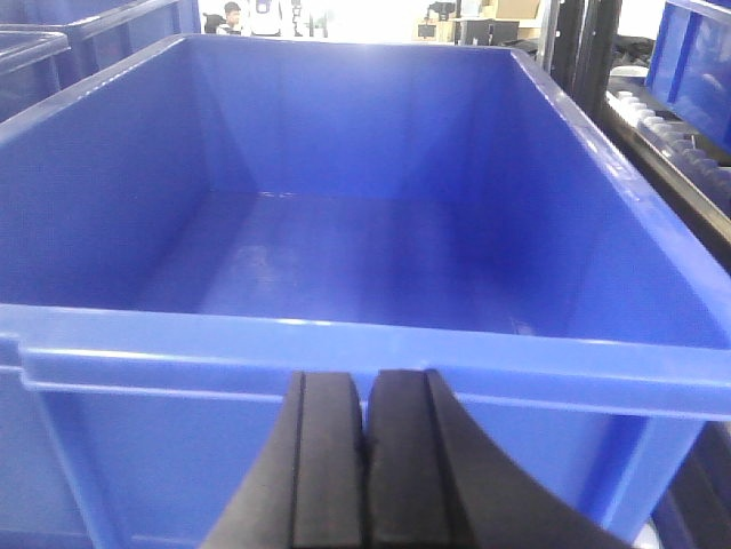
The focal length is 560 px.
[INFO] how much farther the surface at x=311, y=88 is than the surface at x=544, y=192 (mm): 179
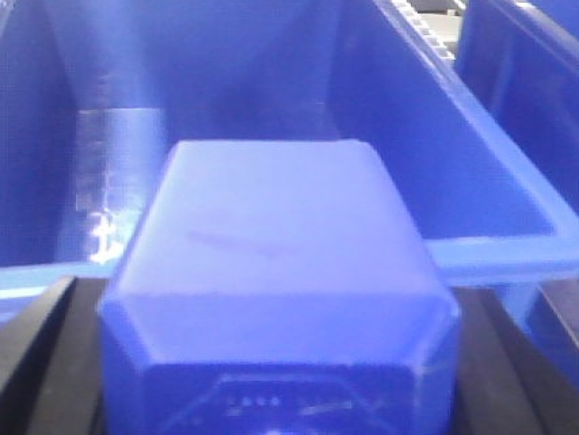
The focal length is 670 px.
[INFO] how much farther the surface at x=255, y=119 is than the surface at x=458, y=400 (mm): 659
